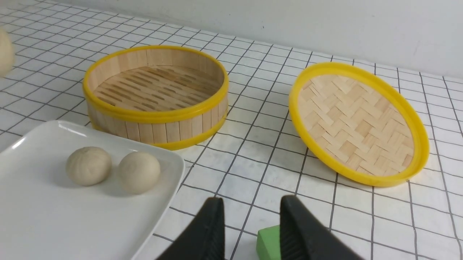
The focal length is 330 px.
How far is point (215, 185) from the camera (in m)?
0.428
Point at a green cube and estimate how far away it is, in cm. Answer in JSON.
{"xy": [267, 247], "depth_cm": 32.2}
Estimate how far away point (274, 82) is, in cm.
64.9
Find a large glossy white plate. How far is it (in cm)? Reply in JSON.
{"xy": [68, 221], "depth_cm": 36.9}
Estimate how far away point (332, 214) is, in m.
0.402
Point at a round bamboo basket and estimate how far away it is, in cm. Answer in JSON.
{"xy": [156, 86], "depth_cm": 55.3}
